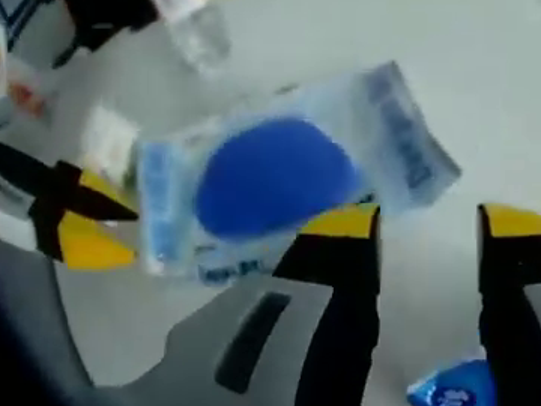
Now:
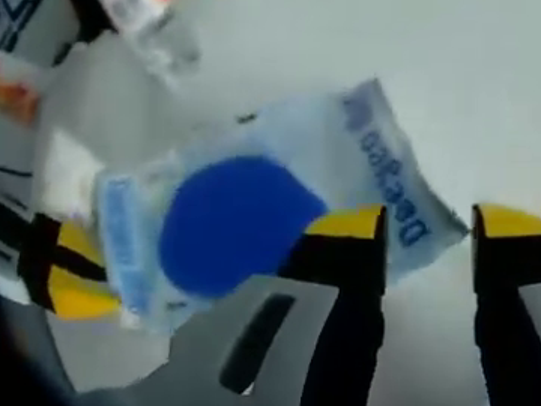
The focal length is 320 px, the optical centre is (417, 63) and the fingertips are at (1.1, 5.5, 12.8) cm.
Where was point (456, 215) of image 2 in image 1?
[454, 166]
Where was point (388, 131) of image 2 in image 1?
[404, 101]
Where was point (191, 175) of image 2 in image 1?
[230, 137]
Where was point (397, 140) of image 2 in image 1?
[411, 104]
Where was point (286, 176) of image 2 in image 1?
[319, 135]
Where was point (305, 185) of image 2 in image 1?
[335, 143]
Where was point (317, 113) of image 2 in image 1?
[345, 87]
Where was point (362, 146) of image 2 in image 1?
[382, 112]
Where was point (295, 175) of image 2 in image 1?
[327, 134]
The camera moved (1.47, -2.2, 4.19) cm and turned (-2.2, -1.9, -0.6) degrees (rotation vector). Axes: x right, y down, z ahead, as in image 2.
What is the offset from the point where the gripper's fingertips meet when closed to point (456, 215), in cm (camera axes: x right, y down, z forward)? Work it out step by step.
Match in image 1: (454, 166)
Lens distortion: too large to triangulate
Depth ~ 13.7 cm
Right of the camera ~ 1.8 cm
Down from the camera ~ 7.1 cm
From the fingertips = (right, down, depth) - fingertips = (1.8, 7.1, 13.7) - (1.1, 5.5, 12.8) = (0.7, 1.6, 0.9) cm
Between the fingers? maybe
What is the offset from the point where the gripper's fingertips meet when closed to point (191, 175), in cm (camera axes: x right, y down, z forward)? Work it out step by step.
Match in image 1: (230, 137)
Lens distortion: too large to triangulate
Depth ~ 14.2 cm
Right of the camera ~ -13.0 cm
Down from the camera ~ 6.4 cm
From the fingertips = (right, down, depth) - fingertips = (-13.0, 6.4, 14.2) - (1.1, 5.5, 12.8) = (-14.1, 0.9, 1.4) cm
Between the fingers? no
